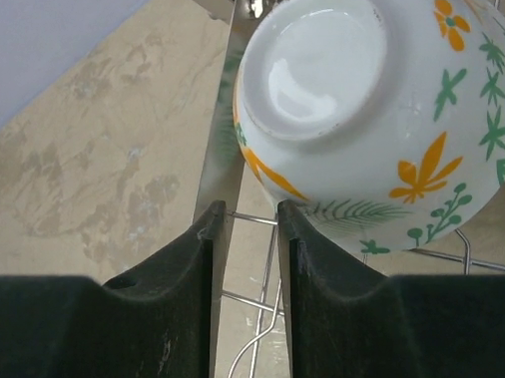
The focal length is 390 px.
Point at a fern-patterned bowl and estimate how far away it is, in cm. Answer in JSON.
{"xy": [380, 102], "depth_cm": 11.2}
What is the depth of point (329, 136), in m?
0.117
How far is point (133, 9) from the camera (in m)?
0.371
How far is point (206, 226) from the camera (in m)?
0.114
